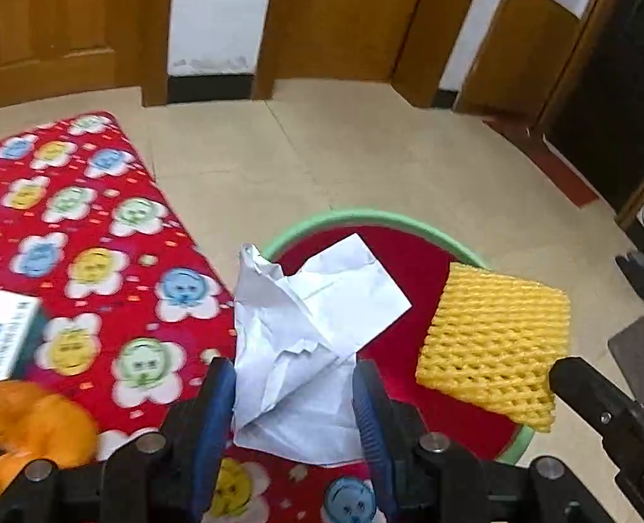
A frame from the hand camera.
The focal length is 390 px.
point 575,328 distance to camera = 1.126 m.
est. distance the tabletop at 80,230 to point 73,237 = 0.007 m.
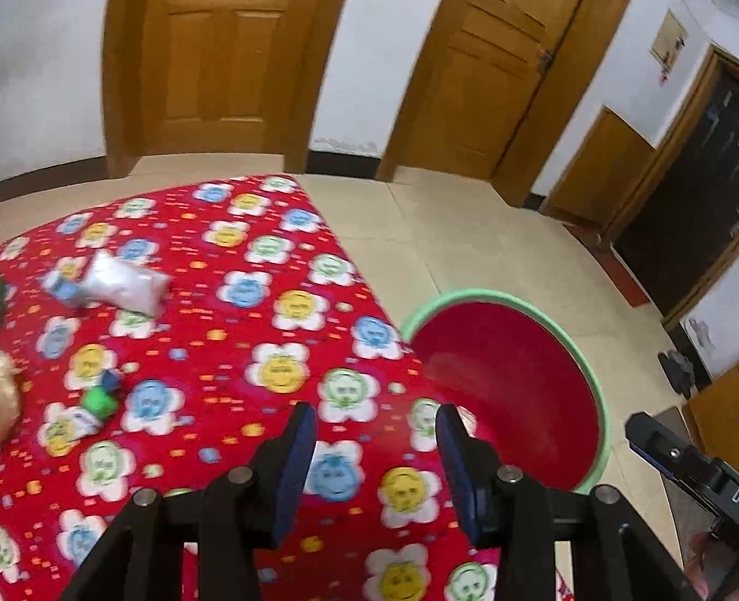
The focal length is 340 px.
the small green cap at 97,401 distance to camera = 0.140 m.
est. distance the table at 253,346 to the small green cap at 97,401 = 0.110 m.
